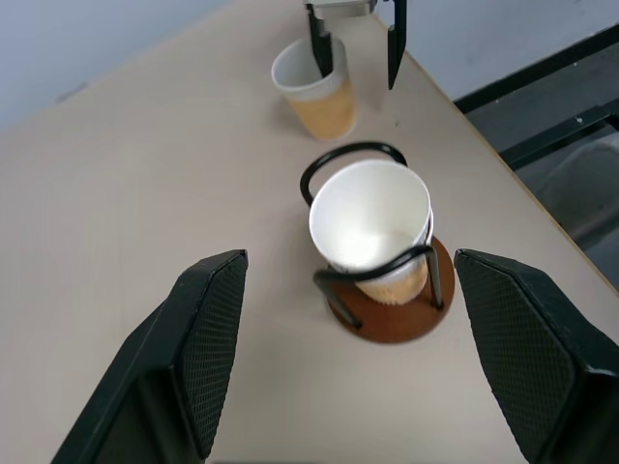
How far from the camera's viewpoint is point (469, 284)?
0.320 feet

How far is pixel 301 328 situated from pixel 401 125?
21.7 centimetres

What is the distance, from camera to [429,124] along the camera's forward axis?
0.365m

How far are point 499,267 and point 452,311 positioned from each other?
8.67 inches

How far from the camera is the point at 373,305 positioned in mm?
293

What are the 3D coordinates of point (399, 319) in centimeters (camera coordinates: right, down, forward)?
(6.7, 6.4, 28.3)

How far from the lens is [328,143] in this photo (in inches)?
15.31

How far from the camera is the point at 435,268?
9.06 inches

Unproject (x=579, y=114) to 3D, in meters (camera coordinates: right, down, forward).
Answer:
(0.682, -0.301, 0.951)

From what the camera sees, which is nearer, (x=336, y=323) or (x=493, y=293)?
(x=493, y=293)

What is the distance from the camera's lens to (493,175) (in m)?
0.323

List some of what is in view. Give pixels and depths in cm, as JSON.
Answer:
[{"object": "top cup", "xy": [371, 214], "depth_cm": 27.5}]

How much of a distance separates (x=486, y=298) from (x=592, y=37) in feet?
4.226

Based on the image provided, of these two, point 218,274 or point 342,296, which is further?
point 342,296

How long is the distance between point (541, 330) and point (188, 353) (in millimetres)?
60

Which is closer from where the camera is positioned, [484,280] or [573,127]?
[484,280]

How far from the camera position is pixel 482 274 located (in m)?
0.089

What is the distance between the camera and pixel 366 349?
11.42 inches
